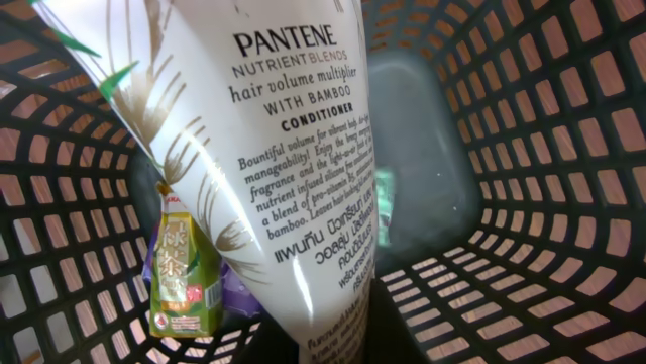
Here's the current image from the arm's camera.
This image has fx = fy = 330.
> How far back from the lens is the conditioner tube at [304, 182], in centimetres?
7.3 centimetres.
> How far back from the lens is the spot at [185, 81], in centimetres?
6.4 centimetres.
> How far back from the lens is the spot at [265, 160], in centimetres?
6.9 centimetres.
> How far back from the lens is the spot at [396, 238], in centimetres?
34.1 centimetres.
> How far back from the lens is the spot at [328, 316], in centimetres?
7.2 centimetres.
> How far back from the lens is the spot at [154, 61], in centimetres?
6.3 centimetres.
